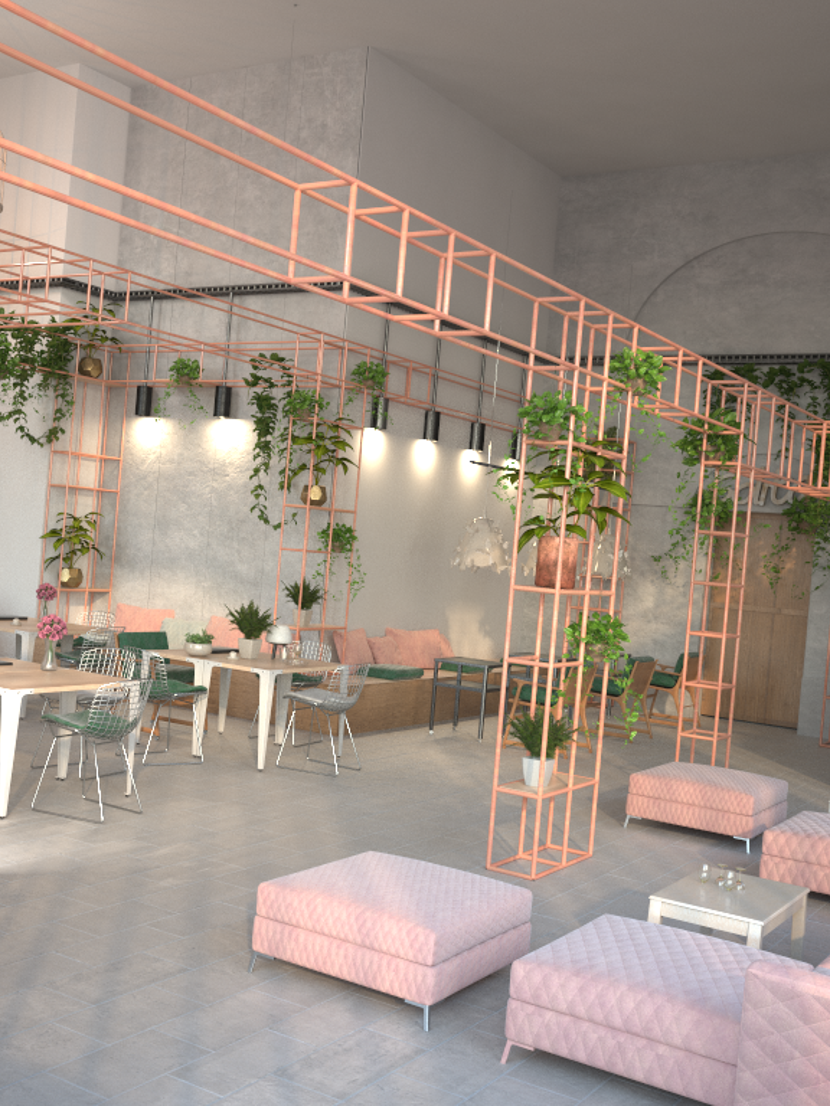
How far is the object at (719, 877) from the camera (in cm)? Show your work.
Endpoints: (700, 874), (744, 883)
Real size ≈ 22.1 cm
Size in pixels = √((744 - 700)² + (883 - 874)²) = 45 px
Focal length ≈ 1280 px
Depth = focal length × real size / size in pixels = 1280 × 22.1 / 45 = 628.6 cm
